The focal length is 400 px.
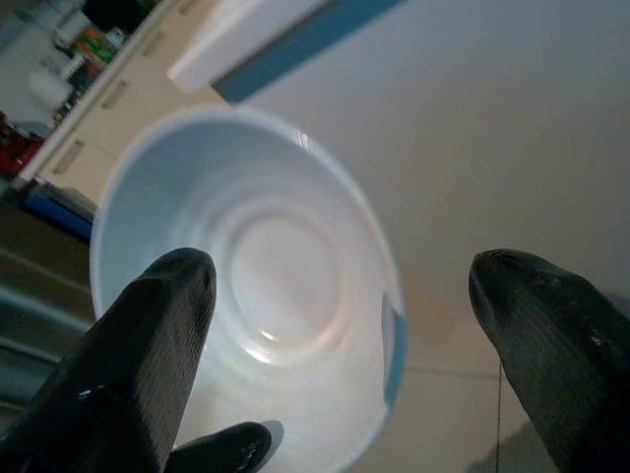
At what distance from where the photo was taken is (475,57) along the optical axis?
0.37 m

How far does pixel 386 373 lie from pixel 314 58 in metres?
0.36

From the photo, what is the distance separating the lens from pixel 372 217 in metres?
0.13

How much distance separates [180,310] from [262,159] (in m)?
0.09

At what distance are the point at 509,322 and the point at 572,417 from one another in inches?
0.84

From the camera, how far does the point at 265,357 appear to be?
0.654 ft

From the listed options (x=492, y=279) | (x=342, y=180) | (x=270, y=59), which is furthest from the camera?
(x=270, y=59)

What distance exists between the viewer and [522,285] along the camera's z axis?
80mm

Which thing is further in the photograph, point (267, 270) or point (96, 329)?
point (267, 270)

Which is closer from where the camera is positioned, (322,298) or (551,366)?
(551,366)

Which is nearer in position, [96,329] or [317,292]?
[96,329]

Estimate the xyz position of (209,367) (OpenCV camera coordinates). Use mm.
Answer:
(-54, 69, 202)

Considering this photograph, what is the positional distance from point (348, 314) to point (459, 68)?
313mm

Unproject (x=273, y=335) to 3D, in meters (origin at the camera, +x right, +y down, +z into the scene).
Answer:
(-0.021, 0.052, 0.198)

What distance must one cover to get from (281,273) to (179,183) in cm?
6.2

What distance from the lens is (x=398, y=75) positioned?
1.337 feet

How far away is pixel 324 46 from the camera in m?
0.40

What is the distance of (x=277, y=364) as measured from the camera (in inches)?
7.71

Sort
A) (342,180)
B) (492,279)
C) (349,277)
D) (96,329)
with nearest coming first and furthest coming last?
(96,329)
(492,279)
(342,180)
(349,277)

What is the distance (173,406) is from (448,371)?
887 mm

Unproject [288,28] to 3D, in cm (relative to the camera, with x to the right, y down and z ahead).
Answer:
(-2.5, -19.8, 38.5)

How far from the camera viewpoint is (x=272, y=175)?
167 millimetres

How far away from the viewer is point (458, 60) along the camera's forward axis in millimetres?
377
